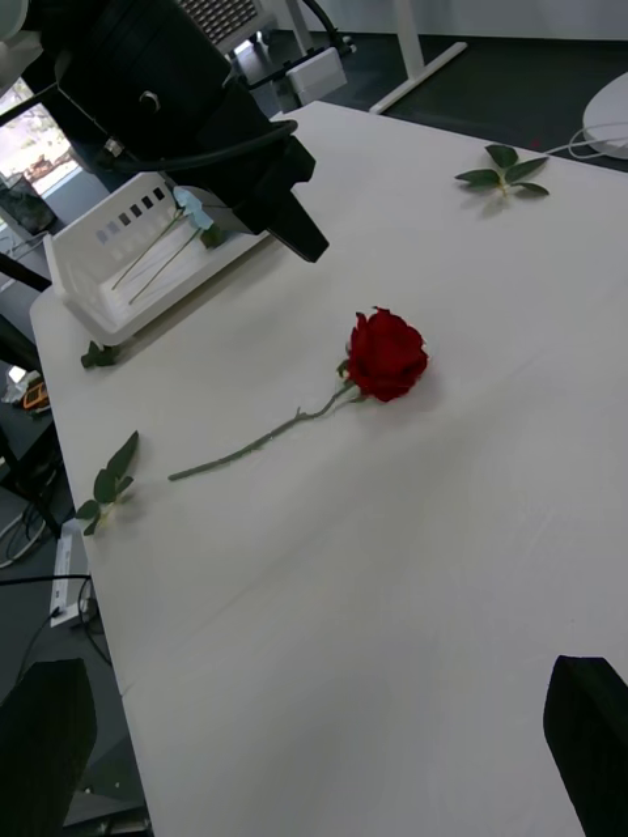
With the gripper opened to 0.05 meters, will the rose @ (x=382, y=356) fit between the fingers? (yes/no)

No.

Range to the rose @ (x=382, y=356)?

About 0.488 meters.

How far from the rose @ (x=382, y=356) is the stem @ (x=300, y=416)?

About 0.113 meters.

